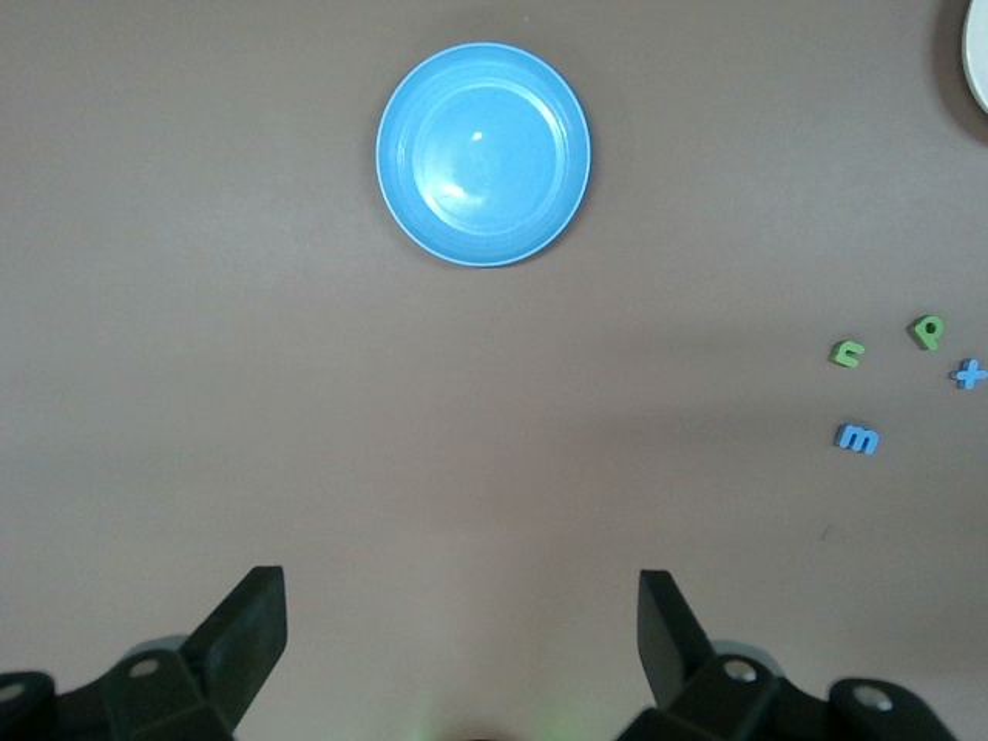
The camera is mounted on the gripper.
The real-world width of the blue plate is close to 201 millimeters.
